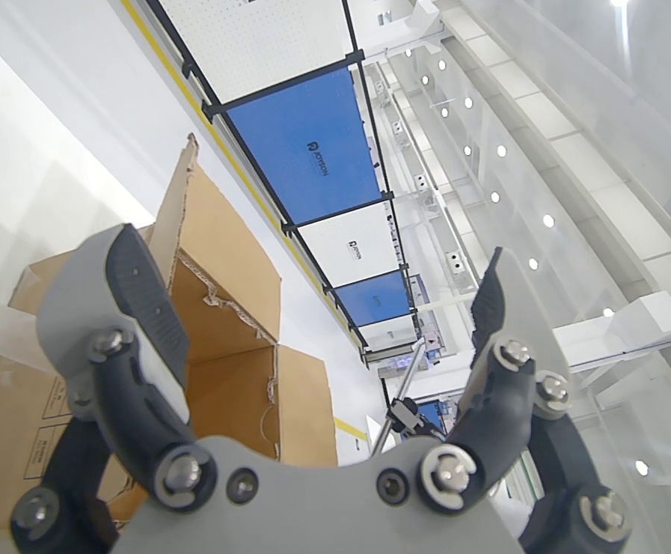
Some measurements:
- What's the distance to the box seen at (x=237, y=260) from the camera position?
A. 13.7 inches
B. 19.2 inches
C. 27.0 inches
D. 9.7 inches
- B
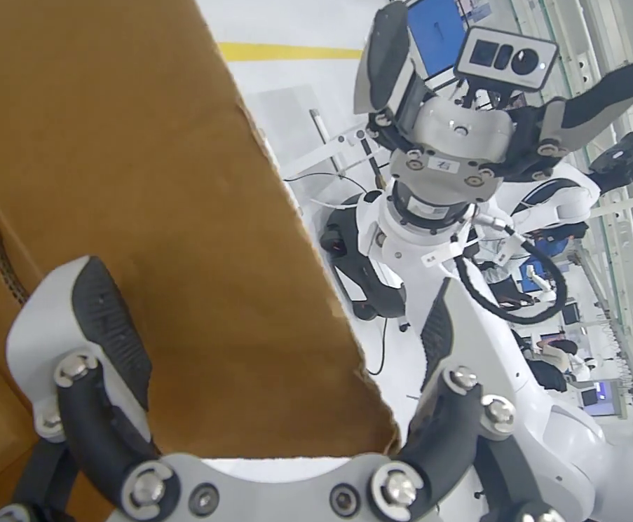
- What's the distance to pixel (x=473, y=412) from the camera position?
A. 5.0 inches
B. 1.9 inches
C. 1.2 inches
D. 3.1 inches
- D
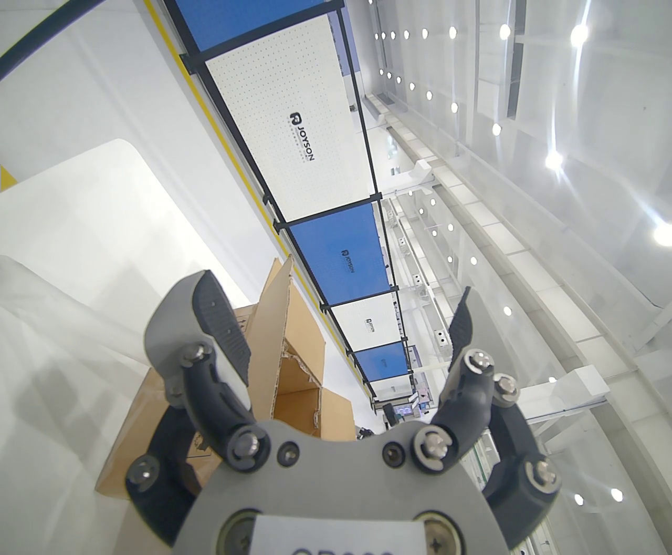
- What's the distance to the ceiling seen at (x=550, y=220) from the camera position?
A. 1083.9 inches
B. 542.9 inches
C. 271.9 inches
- C
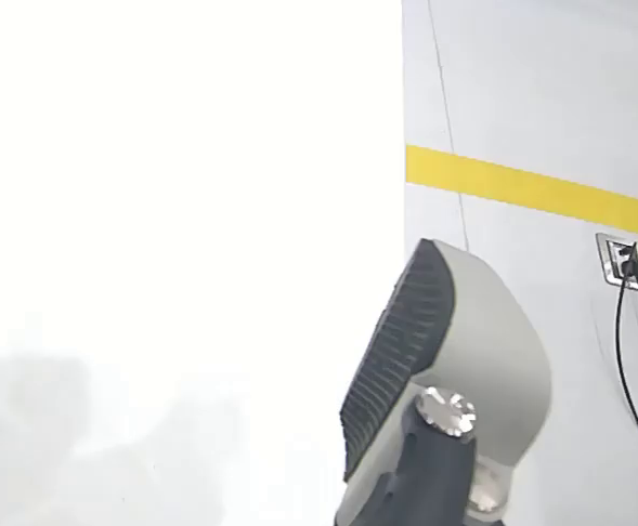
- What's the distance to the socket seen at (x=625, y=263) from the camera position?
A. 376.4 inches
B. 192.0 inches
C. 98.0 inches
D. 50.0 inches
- D
